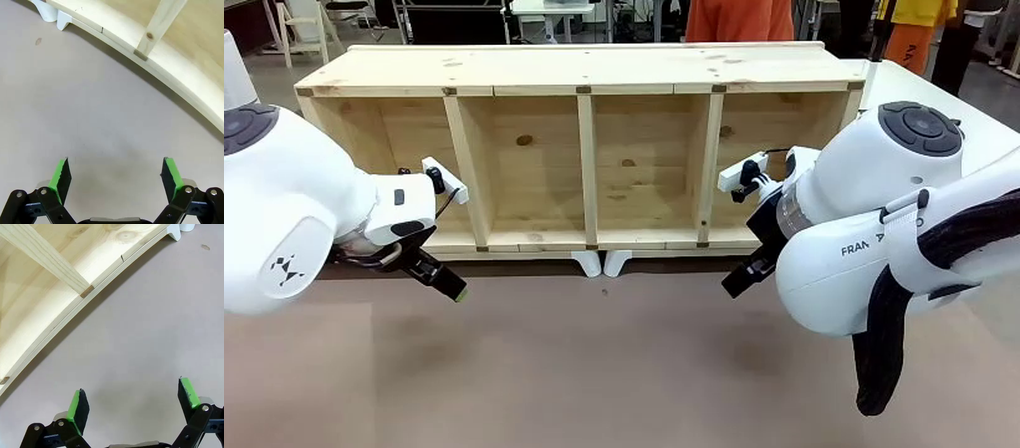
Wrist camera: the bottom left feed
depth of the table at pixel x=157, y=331 9.3 in
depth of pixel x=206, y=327 8.6 in
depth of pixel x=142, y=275 9.9 in
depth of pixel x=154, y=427 8.6 in
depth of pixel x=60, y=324 8.7 in
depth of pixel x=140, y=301 9.8 in
